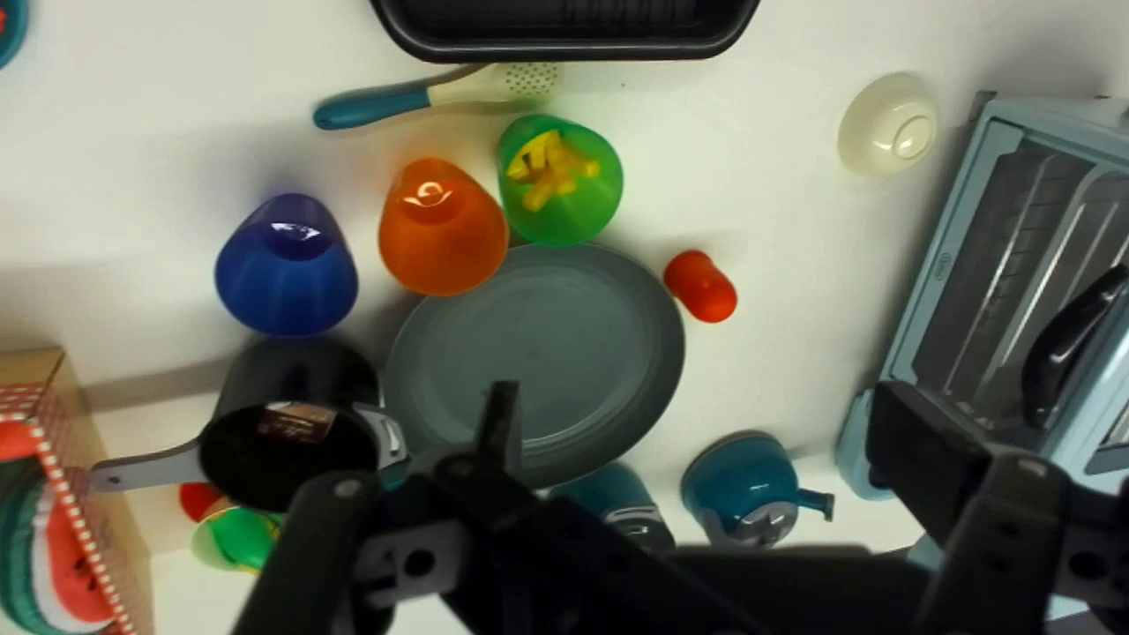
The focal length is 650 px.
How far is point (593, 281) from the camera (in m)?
0.520
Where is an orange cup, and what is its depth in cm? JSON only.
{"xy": [443, 237], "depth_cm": 45.9}
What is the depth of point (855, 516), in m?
0.831
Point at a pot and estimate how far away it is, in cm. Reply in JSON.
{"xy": [304, 370], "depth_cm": 43.7}
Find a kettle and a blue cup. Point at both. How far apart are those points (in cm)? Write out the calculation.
Kettle: pixel (745, 489), depth ~ 63.4 cm
Blue cup: pixel (287, 278), depth ~ 43.6 cm
Offset in the image plane ~ 41.2 cm
Depth offset = 63.4 - 43.6 = 19.8 cm
Straight-line distance = sqrt(offset in the image plane**2 + depth offset**2) = sqrt(41.2**2 + 19.8**2) = 45.7 cm
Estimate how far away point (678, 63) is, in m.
0.455
